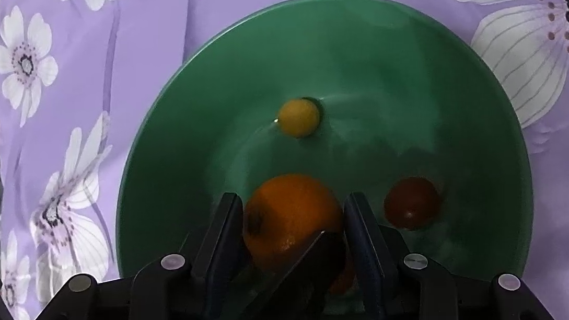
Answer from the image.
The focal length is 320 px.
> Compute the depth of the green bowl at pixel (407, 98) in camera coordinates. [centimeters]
16.7 cm
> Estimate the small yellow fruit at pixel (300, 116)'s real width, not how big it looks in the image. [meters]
0.027 m
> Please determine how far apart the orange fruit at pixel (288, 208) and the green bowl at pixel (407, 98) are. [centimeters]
9.3 cm
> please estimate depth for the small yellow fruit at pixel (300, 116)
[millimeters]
204 mm
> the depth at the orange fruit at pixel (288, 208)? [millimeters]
115 mm
